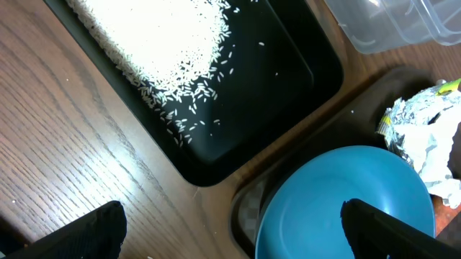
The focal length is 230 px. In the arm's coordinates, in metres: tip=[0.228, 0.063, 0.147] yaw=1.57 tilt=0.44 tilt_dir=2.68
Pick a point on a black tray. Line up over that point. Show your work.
Black tray: at (264, 101)
Going straight down, the gripper lands at: (201, 151)
Offset right in the image ≈ 0.068 m
Offset up in the image ≈ 0.054 m
Image right, in the arm's axes = (cos(yaw), sin(yaw)) = (cos(1.57), sin(1.57)) = (0.001, 1.000)
Image up, in the arm's axes = (-sin(yaw), cos(yaw)) = (-1.000, 0.001)
Move = offset right · image right + offset up · image up = 0.068 · (0.001, 1.000) + 0.054 · (-1.000, 0.001) = (-0.054, 0.068) m
Goal = tip + move = (0.228, 0.063) + (-0.054, 0.068) = (0.174, 0.131) m
Length of the move = √((-0.054)² + 0.068²) = 0.087 m
Lined up before moving (within 0.02 m)? 0.087 ≥ 0.02, so no
